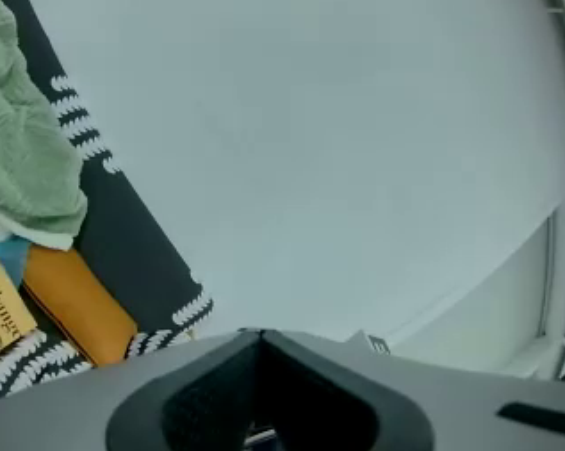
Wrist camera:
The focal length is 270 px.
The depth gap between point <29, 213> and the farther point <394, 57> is 0.333 meters.
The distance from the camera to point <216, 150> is 0.679 meters.
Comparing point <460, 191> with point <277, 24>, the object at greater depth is point <460, 191>.
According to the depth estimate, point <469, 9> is 0.725 meters from the camera.
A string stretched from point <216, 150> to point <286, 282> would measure 0.454 meters.
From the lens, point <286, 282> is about 0.846 meters away.
